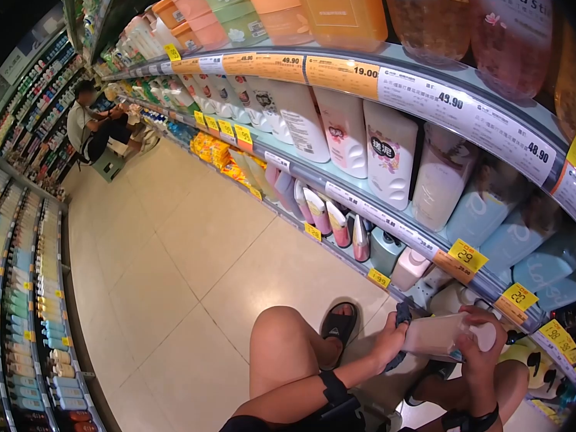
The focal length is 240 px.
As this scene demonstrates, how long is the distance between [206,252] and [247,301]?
33.8 cm

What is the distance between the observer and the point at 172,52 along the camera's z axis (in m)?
0.414

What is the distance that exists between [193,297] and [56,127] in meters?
4.844

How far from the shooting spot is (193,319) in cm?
97.8

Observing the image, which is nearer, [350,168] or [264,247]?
[350,168]

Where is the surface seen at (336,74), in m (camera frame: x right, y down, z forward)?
(0.055, -0.149, 0.216)

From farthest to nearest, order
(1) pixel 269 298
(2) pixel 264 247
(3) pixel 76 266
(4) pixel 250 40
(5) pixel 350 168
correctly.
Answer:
1. (3) pixel 76 266
2. (2) pixel 264 247
3. (1) pixel 269 298
4. (5) pixel 350 168
5. (4) pixel 250 40

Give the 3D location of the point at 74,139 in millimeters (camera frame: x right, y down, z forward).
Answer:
(-1912, -719, 1413)

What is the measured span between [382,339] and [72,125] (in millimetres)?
2482

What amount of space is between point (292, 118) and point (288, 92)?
0.184 ft

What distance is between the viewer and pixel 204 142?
111.8cm

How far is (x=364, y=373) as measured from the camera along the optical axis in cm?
32.0

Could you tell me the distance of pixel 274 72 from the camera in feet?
0.905

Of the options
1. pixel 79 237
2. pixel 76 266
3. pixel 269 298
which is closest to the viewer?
pixel 269 298

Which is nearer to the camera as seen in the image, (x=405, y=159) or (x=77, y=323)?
(x=405, y=159)

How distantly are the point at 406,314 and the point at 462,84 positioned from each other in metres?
0.420

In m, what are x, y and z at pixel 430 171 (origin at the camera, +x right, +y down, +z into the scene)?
(0.195, -0.060, 0.275)

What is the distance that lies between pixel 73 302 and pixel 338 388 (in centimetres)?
214.2

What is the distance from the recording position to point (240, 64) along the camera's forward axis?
0.304m

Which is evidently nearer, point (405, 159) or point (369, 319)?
point (405, 159)

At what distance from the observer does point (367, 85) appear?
0.656ft

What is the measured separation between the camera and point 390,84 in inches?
7.13

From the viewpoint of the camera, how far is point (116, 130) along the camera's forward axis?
5.491ft
